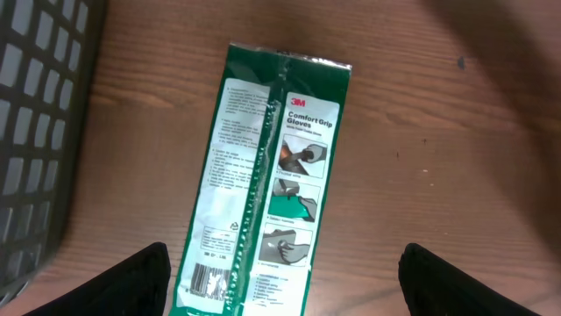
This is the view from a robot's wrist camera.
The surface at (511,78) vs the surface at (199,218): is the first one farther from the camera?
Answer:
yes
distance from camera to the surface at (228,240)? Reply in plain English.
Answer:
Close to 302 millimetres.
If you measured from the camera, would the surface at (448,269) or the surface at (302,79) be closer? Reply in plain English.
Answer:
The nearer one is the surface at (448,269).
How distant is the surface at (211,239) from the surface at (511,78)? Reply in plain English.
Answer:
I'd say 411 millimetres.
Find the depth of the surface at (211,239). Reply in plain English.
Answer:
Somewhere near 301 millimetres.
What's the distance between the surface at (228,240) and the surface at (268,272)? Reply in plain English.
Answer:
Somewhere around 55 millimetres.
